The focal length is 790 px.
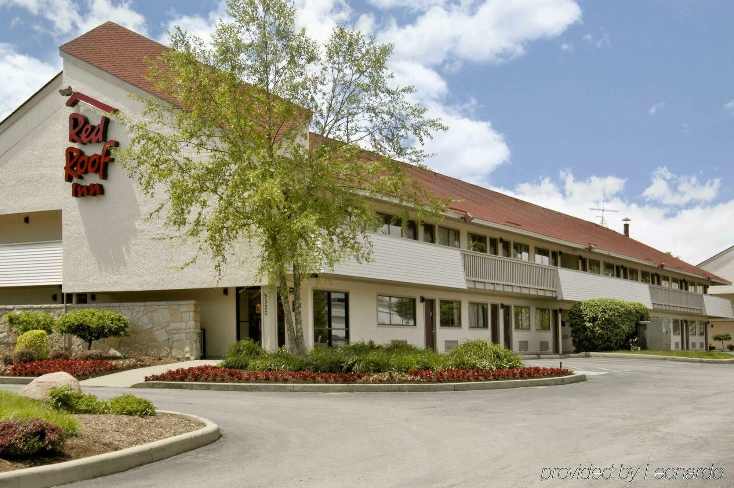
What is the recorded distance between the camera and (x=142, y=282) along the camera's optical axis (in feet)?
84.9

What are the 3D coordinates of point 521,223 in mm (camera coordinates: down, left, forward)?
(-929, -6979, 35875)

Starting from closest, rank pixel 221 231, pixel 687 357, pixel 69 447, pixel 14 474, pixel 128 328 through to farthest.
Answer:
pixel 14 474
pixel 69 447
pixel 221 231
pixel 128 328
pixel 687 357

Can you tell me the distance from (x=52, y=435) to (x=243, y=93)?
42.0 feet

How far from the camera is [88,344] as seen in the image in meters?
24.2

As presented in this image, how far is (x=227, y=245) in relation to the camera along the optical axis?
24672mm

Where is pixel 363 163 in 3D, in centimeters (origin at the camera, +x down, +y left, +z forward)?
(-202, 9, 1992)

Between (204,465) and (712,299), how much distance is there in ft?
177

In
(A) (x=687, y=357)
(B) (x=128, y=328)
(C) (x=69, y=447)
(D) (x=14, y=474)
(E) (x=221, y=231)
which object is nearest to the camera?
(D) (x=14, y=474)

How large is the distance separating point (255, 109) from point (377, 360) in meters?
6.78

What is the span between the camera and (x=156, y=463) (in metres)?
8.69

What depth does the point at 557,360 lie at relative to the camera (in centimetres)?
3134

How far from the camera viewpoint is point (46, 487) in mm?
7387

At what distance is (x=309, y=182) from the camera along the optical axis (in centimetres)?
1956

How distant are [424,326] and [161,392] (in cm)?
1373

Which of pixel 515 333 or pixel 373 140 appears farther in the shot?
pixel 515 333

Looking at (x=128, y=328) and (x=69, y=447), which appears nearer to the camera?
(x=69, y=447)

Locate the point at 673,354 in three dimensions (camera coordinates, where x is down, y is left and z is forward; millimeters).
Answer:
(4447, -12360, 31938)

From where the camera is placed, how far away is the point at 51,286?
29.5m

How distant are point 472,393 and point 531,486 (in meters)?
9.38

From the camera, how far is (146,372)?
2112cm

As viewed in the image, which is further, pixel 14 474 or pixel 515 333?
pixel 515 333

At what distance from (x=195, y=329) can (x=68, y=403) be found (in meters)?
13.6
